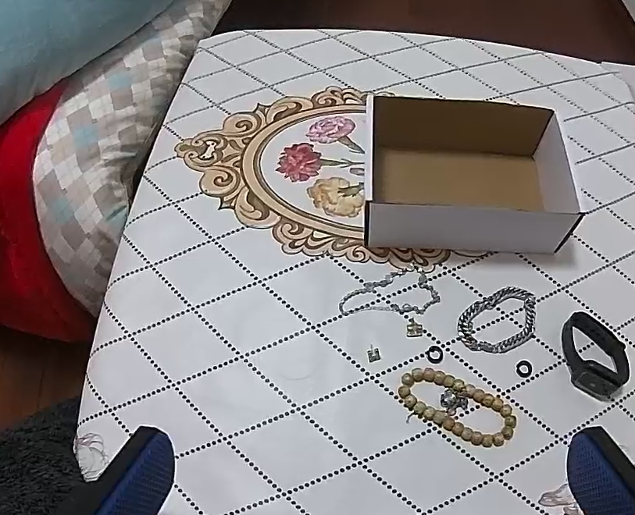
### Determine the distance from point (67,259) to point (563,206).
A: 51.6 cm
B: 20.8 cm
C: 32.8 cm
A: 51.6 cm

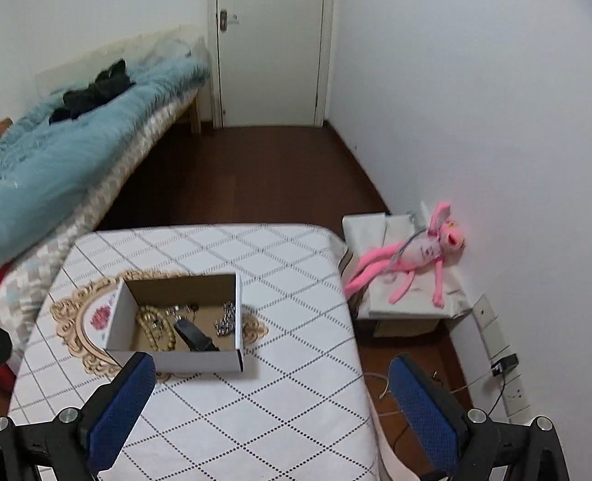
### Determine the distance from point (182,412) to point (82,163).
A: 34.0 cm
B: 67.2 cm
B: 67.2 cm

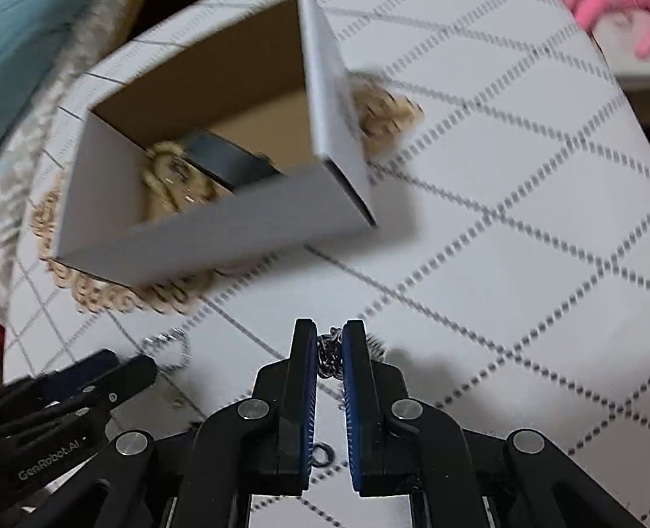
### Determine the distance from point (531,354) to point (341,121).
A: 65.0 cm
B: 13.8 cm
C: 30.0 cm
B: 13.8 cm

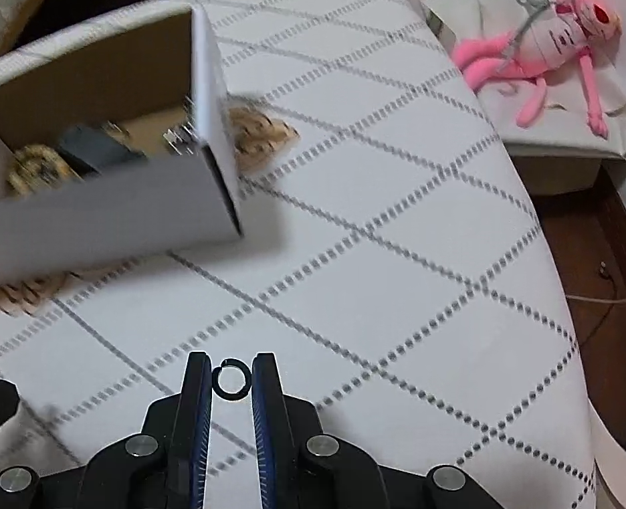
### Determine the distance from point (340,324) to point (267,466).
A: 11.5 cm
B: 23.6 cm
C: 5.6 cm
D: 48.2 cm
A: 11.5 cm

